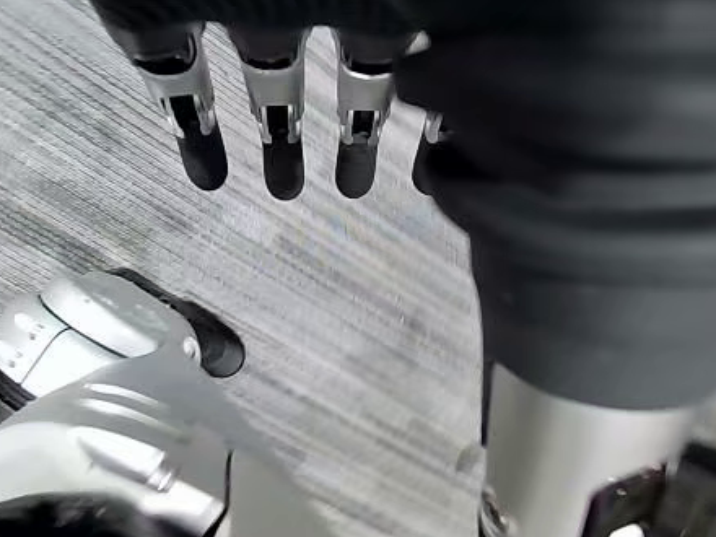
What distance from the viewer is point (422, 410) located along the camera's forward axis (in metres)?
0.64

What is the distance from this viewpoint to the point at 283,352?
1.967 feet

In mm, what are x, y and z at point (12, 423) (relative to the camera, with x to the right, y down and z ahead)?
(-126, 57, 182)

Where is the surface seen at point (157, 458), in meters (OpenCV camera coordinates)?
(-0.067, 0.063, 0.164)

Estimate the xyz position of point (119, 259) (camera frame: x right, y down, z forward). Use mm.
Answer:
(-263, -9, 556)

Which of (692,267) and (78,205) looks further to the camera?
(78,205)

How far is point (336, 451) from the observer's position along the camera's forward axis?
2.015 feet

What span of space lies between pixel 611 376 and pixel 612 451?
18 millimetres

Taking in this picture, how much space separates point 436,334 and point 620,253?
0.58 metres

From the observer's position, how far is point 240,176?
0.59 m

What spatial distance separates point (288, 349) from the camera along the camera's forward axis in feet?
1.97

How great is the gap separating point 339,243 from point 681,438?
0.53m

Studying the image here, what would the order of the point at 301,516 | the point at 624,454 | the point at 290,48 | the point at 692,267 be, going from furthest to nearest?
the point at 301,516 → the point at 290,48 → the point at 624,454 → the point at 692,267

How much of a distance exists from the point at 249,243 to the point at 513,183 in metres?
0.54

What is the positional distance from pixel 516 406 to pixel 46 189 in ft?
1.90

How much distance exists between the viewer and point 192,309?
57.3cm

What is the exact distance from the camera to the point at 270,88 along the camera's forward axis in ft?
0.51

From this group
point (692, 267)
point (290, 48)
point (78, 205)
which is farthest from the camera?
point (78, 205)

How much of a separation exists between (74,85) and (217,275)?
0.25 metres

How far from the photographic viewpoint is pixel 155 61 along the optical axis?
11.9 cm

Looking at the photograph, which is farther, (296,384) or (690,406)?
(296,384)

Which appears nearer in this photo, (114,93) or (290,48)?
(290,48)

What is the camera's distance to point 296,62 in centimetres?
15.0
